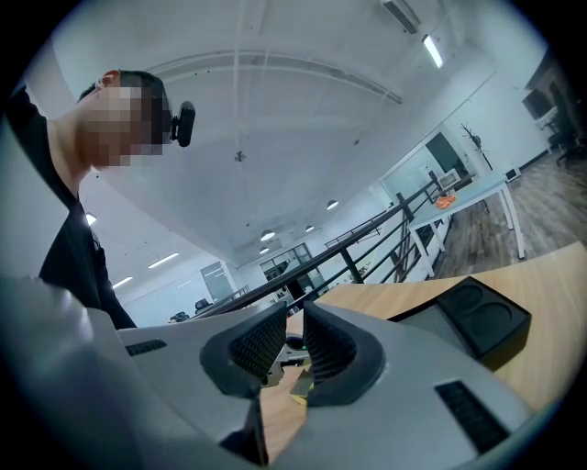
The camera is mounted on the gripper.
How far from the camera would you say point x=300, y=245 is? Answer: 7.961 metres
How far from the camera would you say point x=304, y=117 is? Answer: 2.558 metres
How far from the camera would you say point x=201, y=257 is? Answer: 4.971 metres
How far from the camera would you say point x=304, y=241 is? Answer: 8.110 metres
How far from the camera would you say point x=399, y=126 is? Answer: 3.101 metres
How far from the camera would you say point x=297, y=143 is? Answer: 3.234 metres
